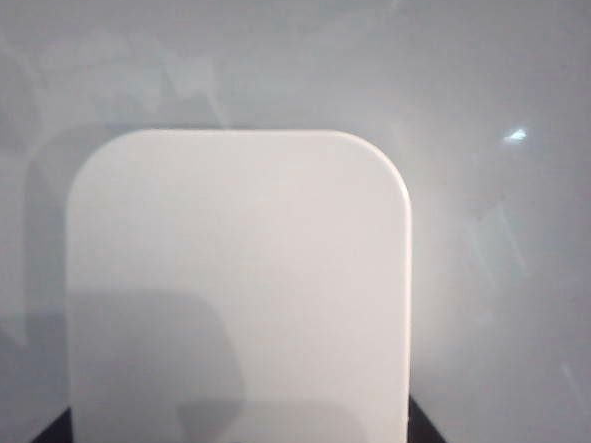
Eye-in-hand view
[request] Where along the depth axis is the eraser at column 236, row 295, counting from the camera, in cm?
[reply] The eraser at column 236, row 295 sits about 8.6 centimetres away.
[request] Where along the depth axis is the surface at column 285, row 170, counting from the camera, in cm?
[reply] Looks like 8.6 centimetres.
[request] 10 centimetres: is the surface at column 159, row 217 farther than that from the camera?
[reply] No.
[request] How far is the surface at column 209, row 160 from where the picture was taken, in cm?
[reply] 8.6 centimetres, roughly.
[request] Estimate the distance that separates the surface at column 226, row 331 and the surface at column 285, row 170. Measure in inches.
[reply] Approximately 1.3 inches.
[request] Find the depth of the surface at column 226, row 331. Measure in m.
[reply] About 0.086 metres from the camera.
